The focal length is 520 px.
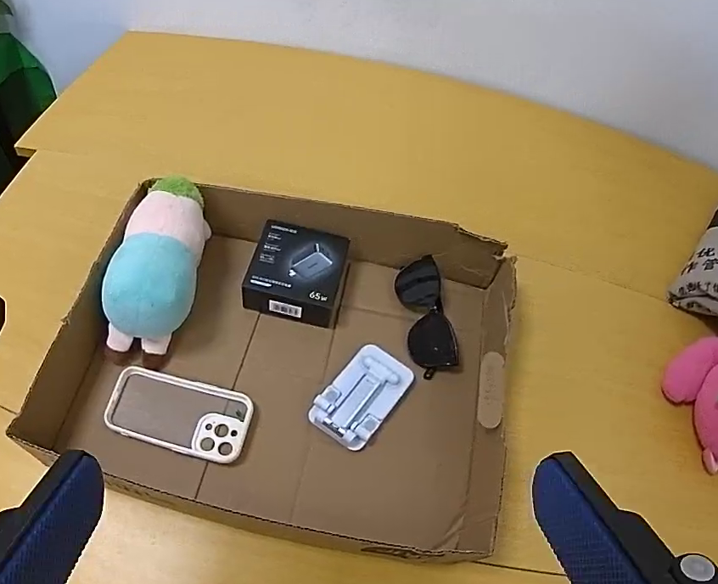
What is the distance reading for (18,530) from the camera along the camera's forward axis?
73 mm

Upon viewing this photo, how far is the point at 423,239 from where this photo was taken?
61.1 centimetres

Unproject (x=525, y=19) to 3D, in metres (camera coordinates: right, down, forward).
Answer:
(0.288, -0.457, 0.764)

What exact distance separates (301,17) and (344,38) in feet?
0.290

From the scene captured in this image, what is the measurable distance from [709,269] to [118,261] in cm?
76.2

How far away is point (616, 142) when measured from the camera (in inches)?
34.44

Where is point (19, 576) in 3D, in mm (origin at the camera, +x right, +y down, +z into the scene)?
(-59, 50, 67)

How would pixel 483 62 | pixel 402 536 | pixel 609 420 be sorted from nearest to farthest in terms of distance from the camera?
1. pixel 402 536
2. pixel 609 420
3. pixel 483 62

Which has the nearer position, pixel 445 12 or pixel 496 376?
pixel 496 376

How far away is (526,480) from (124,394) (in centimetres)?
44.4

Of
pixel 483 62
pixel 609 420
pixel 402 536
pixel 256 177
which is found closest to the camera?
pixel 402 536

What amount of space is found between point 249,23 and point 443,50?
0.368 m

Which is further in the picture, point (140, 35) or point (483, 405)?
point (140, 35)

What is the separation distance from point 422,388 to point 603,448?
23.1 centimetres

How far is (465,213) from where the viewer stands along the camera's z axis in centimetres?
72.5

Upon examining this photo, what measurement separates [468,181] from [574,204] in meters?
0.175

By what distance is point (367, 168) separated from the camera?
2.485ft

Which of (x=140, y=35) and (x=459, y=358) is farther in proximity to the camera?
(x=140, y=35)

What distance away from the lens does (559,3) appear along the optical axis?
718 millimetres

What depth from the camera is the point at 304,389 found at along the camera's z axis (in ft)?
1.796

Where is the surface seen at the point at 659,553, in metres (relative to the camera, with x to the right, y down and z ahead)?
(0.056, 0.047, 0.076)

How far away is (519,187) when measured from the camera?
76.9 centimetres

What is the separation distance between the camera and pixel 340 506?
1.579 ft
